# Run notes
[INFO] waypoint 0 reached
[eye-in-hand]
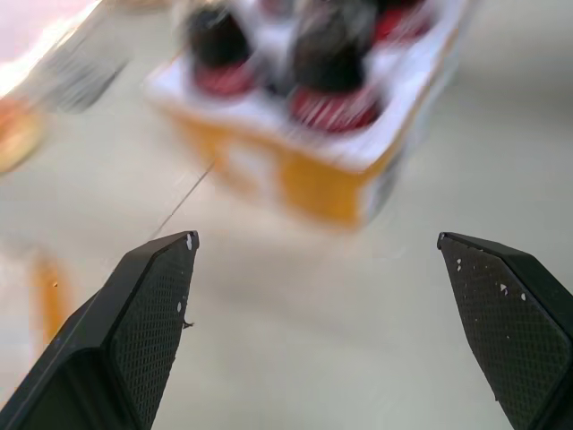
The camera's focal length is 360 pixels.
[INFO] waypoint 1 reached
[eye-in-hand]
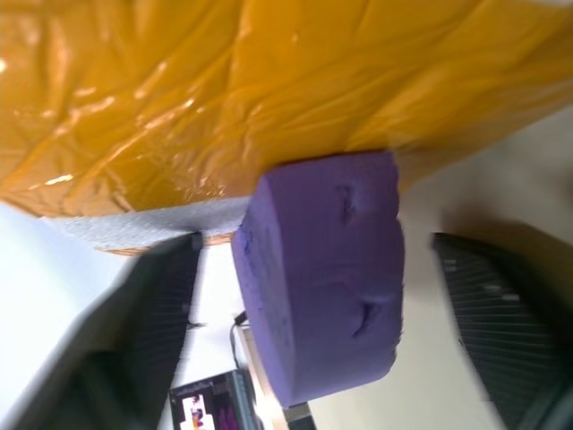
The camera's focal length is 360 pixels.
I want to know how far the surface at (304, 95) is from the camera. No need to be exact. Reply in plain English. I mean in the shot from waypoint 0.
The estimated depth of the surface at (304, 95) from the camera is 0.20 m.

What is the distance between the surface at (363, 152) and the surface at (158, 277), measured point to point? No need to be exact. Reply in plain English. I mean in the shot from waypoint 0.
The actual distance between the surface at (363, 152) and the surface at (158, 277) is close to 0.15 m.

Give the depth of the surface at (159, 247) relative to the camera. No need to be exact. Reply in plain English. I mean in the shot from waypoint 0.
The camera sees the surface at (159, 247) at a depth of 0.08 m.

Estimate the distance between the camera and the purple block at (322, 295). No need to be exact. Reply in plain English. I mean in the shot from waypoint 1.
The camera sees the purple block at (322, 295) at a depth of 0.07 m.

